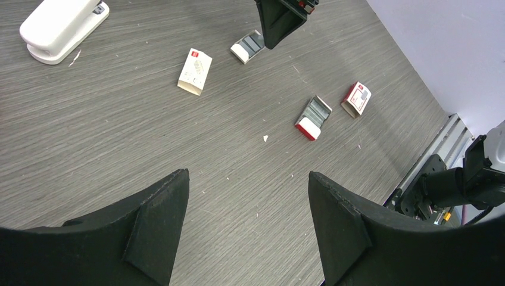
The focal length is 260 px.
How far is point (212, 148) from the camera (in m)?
0.315
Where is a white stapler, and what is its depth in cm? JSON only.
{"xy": [58, 25], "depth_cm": 24.5}
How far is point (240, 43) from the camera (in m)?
0.378
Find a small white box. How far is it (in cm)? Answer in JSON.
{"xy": [192, 78], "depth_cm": 31.6}
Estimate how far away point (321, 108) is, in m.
0.411
